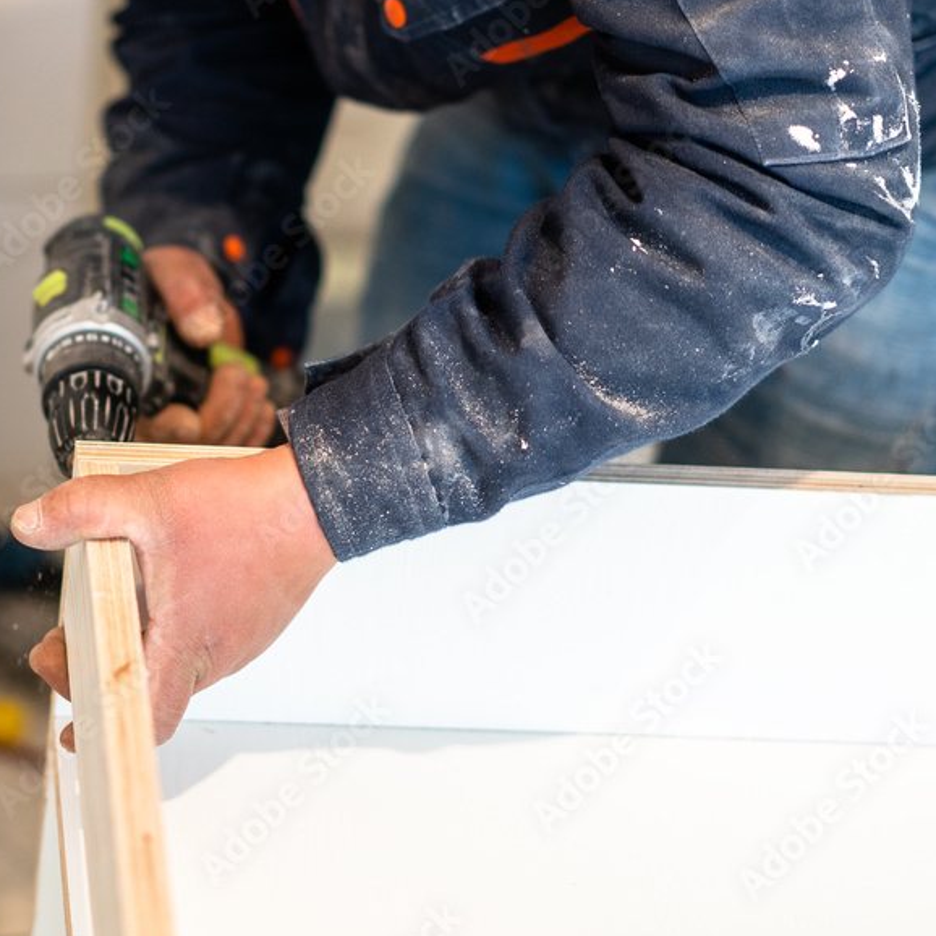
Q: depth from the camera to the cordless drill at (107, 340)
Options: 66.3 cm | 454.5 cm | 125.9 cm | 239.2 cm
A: 125.9 cm
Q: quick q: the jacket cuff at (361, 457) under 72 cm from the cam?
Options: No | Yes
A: No
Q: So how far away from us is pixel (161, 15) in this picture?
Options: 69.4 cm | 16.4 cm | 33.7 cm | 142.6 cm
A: 142.6 cm
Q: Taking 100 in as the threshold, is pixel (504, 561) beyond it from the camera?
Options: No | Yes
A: No
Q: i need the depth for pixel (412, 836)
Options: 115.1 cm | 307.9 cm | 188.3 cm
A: 115.1 cm
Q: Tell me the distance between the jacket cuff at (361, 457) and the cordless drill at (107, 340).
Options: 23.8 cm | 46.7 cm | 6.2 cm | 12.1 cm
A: 23.8 cm
